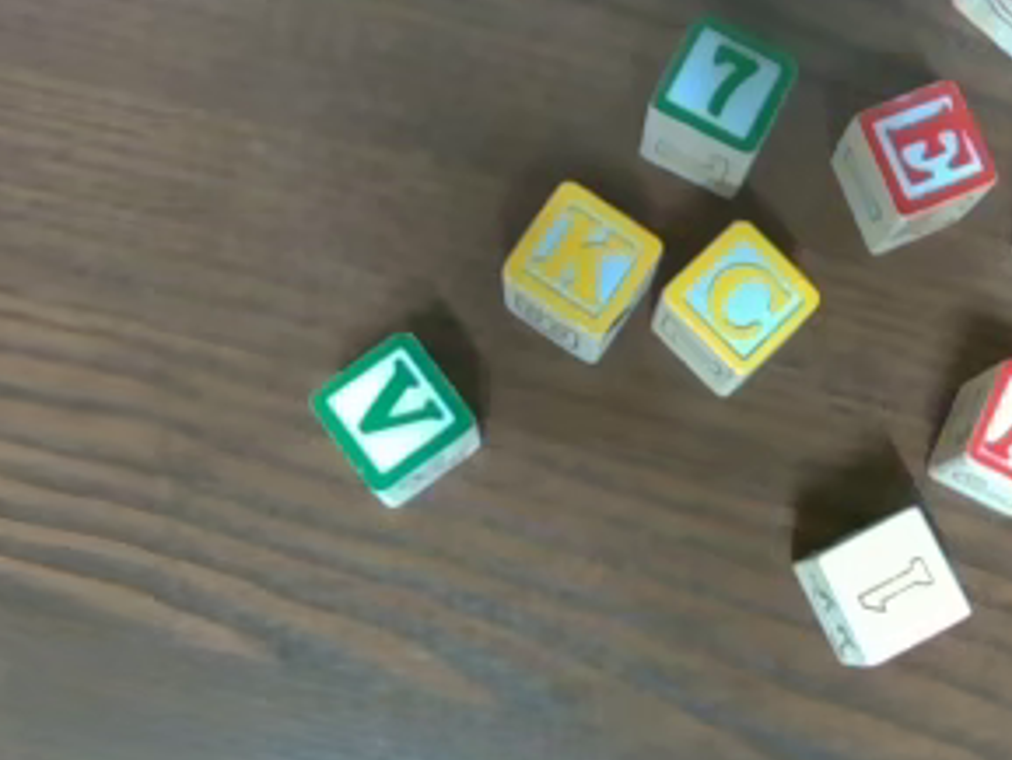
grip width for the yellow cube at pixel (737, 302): 3.6 centimetres
